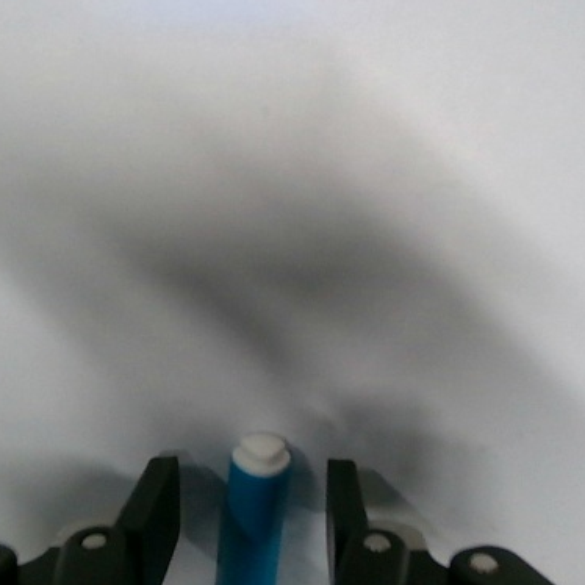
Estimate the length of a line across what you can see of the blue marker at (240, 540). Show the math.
Real span ≈ 1.5 cm
Edge pixels: (219, 538), (278, 546)
Apparent span = √((278 - 219)² + (546 - 538)²) = 60 px
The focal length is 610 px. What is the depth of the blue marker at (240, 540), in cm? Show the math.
Depth = focal length · real span / apparent span = 610 · 1.5 / 60 = 15.2 cm
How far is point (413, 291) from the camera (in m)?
0.155
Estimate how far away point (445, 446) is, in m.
0.163
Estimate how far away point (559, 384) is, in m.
0.159
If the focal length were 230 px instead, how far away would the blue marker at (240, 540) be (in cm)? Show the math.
Depth = focal length · real span / apparent span = 230 · 1.5 / 60 = 5.8 cm
